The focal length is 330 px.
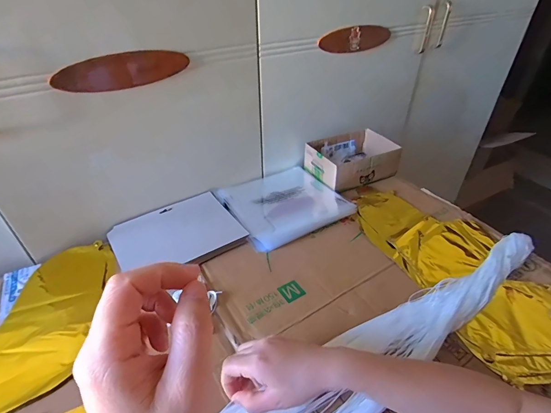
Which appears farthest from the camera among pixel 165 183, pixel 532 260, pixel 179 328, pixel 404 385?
pixel 165 183

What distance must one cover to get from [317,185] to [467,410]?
0.519m

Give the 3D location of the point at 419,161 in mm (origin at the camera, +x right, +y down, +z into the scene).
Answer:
(662, -205, 1474)

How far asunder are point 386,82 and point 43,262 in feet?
2.909

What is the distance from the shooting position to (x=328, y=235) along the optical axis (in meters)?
0.619

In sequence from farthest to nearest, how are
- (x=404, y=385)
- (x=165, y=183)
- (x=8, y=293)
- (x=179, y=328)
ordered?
(x=165, y=183), (x=8, y=293), (x=404, y=385), (x=179, y=328)

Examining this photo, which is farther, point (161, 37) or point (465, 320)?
point (161, 37)

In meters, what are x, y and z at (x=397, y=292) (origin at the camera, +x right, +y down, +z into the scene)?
(0.194, 0.137, 0.513)

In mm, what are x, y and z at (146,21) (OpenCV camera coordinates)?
(-240, -345, 615)

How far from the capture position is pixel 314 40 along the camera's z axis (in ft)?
2.158

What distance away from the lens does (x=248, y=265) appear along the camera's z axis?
0.553 meters

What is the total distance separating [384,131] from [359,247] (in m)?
0.554

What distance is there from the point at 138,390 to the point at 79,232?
569mm

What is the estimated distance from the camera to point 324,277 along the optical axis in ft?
1.746

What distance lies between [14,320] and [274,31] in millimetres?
993

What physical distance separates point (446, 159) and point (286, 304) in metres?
1.218

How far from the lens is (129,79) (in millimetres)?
511

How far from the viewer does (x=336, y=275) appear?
0.536m

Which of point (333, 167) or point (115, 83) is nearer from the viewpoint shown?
point (115, 83)

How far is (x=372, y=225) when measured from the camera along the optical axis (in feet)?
2.081

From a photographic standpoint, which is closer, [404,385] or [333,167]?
[404,385]

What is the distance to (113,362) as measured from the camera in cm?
14.5

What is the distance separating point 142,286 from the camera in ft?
0.545
